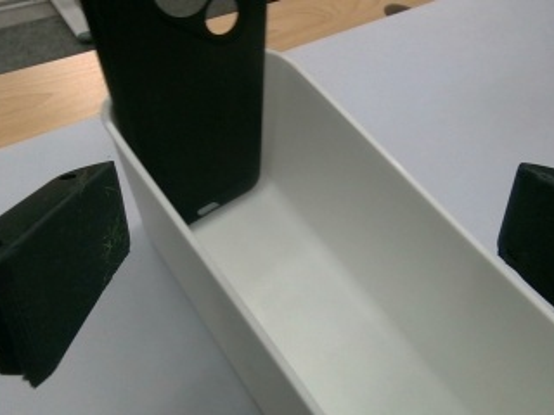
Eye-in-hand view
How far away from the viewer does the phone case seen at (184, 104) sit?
17.9 centimeters
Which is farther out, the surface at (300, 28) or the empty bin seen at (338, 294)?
the surface at (300, 28)
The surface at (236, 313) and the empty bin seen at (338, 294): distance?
11.4 centimeters
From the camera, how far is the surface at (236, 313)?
12.5 centimeters
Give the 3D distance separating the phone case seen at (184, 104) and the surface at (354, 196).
9.5 centimeters
